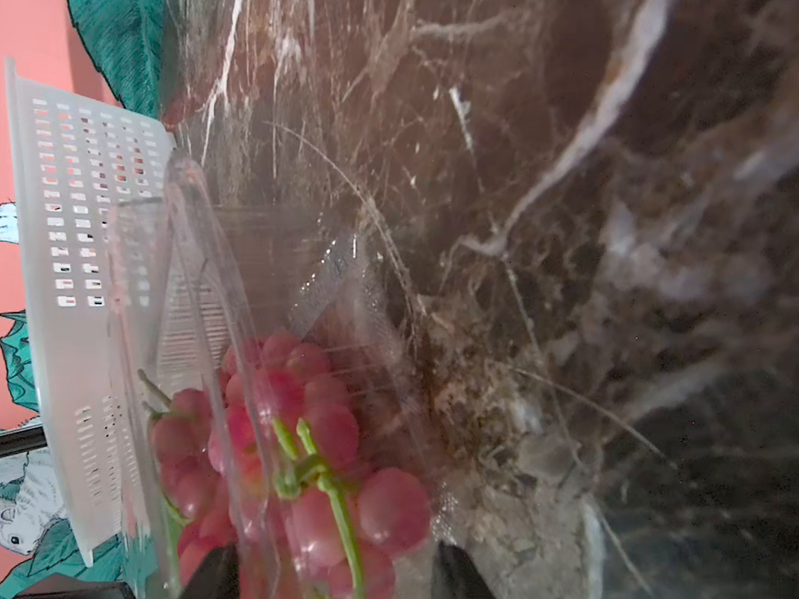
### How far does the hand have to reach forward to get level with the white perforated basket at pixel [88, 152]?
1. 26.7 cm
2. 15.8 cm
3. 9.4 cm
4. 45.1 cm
1. 26.7 cm

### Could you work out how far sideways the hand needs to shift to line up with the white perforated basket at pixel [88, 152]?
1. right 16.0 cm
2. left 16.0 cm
2. left 16.0 cm

